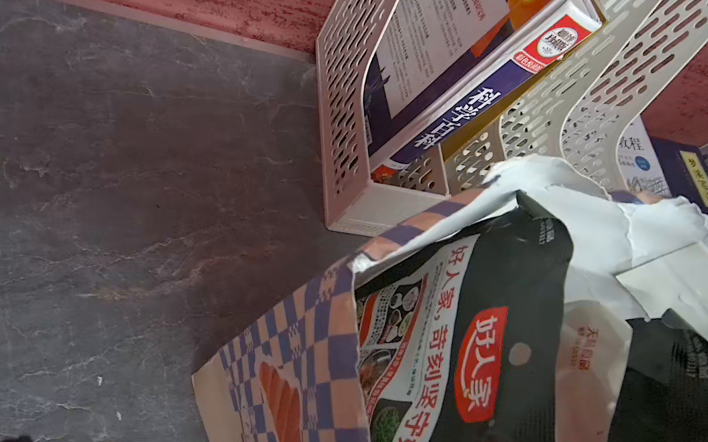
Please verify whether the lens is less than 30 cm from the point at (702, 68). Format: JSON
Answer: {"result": false}
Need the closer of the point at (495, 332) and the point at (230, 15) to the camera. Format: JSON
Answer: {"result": "point at (495, 332)"}
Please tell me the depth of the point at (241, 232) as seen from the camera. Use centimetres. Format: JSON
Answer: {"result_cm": 42.2}
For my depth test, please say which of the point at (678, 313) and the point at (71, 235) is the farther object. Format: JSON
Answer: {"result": "point at (71, 235)"}
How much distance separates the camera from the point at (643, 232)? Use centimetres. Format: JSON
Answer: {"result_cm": 26.2}
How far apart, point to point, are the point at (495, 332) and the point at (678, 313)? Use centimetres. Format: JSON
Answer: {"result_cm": 11.9}
